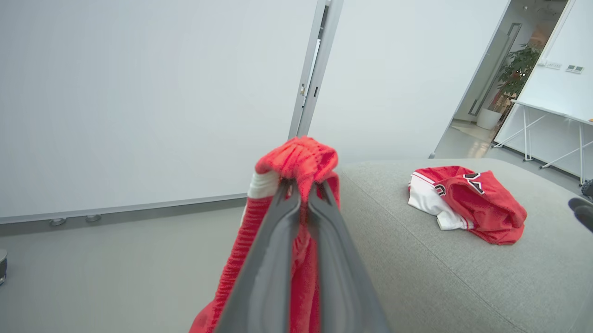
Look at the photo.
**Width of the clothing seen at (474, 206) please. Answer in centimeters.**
11

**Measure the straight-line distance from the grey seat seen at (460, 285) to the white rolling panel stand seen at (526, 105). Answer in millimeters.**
4256

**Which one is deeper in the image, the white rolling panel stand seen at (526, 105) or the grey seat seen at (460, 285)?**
white rolling panel stand

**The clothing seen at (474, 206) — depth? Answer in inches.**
16

